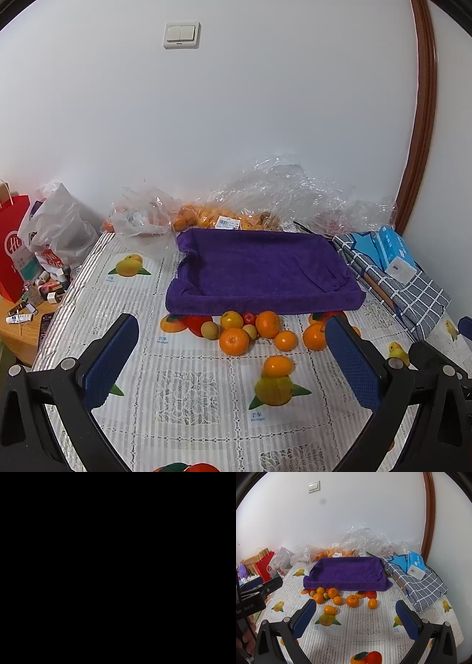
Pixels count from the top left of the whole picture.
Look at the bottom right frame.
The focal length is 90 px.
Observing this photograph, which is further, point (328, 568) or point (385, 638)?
point (328, 568)

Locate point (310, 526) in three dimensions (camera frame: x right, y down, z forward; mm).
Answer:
(-321, -309, 582)

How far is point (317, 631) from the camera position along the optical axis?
222 millimetres

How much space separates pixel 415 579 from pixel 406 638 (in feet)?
0.919

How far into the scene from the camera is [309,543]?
2.146ft

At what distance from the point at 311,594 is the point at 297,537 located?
54.1 cm

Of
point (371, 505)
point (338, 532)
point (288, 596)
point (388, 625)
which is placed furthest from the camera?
point (338, 532)

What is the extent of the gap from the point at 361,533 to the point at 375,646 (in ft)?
1.942

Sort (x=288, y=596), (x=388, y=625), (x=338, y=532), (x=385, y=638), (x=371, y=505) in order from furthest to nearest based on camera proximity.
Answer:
(x=338, y=532), (x=371, y=505), (x=288, y=596), (x=388, y=625), (x=385, y=638)

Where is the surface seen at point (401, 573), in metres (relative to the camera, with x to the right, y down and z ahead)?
(0.201, 0.023, 0.361)

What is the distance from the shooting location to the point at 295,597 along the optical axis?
337mm

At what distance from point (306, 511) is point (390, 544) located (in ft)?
2.068

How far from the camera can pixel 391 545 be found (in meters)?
0.566

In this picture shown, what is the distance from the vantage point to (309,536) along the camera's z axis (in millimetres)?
628

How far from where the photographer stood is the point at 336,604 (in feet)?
0.989

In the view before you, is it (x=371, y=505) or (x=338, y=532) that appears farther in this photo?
(x=338, y=532)

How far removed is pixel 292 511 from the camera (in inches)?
19.94

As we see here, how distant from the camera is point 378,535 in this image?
0.577 metres

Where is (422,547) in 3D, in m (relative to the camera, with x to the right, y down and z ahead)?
(0.533, -0.173, 0.581)

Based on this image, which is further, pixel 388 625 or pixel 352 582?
pixel 352 582

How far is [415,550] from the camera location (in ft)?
1.882

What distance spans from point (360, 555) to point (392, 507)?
15.42 inches

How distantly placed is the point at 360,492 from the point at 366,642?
72.3 cm
